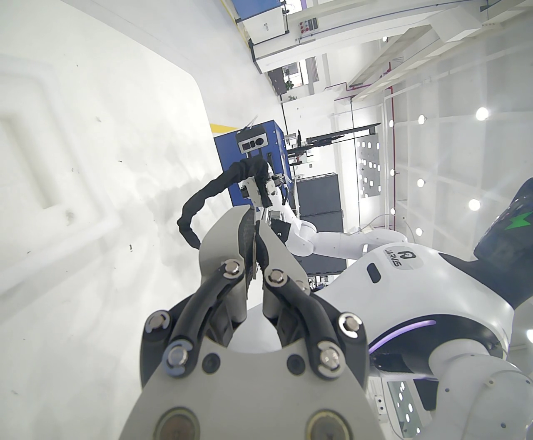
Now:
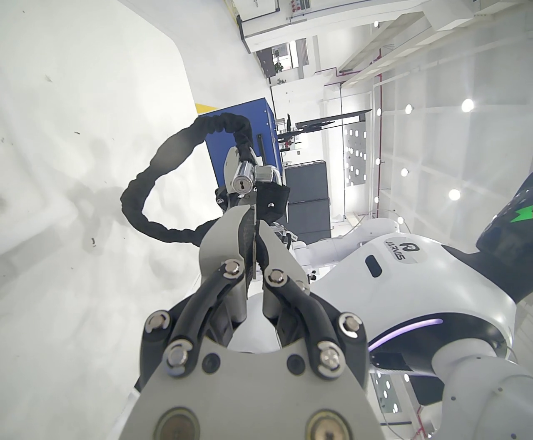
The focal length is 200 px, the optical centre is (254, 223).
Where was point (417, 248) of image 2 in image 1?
[413, 256]
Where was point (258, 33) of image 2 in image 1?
[269, 54]
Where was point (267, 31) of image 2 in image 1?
[278, 52]
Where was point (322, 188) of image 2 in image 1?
[334, 200]
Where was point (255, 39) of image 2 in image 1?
[266, 60]
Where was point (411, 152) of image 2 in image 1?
[426, 162]
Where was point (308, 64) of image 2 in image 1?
[318, 81]
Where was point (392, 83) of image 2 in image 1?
[403, 95]
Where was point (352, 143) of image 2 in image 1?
[365, 155]
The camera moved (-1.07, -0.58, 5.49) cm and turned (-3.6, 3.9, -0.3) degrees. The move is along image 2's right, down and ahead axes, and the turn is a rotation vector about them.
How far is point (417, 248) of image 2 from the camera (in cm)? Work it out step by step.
Same point in image 1: (413, 256)
Lens distortion: too large to triangulate
Depth ~ 38.4 cm
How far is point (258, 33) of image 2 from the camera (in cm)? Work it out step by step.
Same point in image 1: (269, 54)
Lens distortion: too large to triangulate
Depth ~ 436.9 cm
